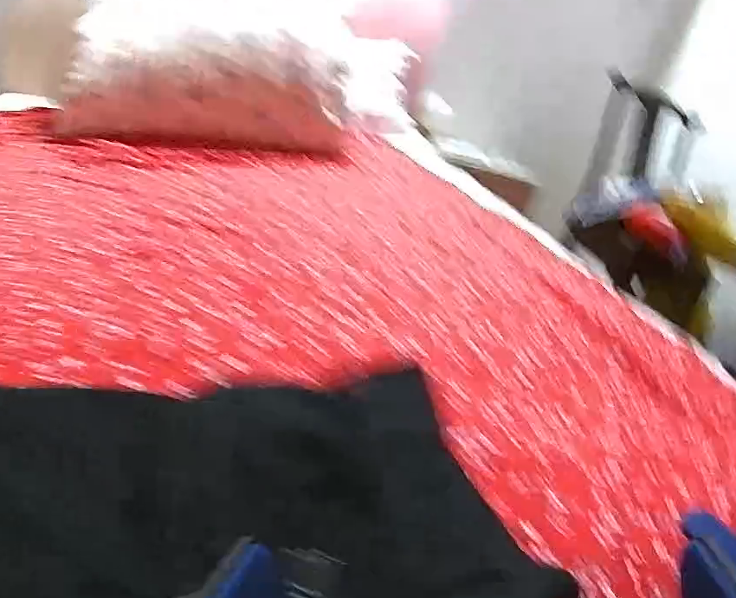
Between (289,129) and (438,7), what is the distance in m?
1.075

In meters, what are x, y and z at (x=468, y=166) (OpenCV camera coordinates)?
(0.336, -0.473, 1.814)

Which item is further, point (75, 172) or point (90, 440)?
point (75, 172)

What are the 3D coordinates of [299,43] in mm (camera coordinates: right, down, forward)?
(-178, -579, 1101)

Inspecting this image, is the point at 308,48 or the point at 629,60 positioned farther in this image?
the point at 629,60

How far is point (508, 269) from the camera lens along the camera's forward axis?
0.770 metres

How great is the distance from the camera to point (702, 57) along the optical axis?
196.6 cm

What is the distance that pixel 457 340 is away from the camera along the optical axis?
0.513 meters

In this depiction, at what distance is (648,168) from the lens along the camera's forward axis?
186.1 centimetres

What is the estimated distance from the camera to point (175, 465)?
0.231 meters

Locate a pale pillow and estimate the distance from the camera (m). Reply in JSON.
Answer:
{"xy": [203, 86], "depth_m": 1.046}

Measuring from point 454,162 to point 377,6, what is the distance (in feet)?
2.186

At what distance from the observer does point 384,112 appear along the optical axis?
1666 millimetres

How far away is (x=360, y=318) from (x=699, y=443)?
35.3 cm

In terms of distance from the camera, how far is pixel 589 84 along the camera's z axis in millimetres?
2147

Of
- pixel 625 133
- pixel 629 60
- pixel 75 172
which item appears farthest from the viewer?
pixel 629 60

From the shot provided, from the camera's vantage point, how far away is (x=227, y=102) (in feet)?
3.523

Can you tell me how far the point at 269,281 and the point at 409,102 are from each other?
1548mm

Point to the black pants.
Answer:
[133,527]
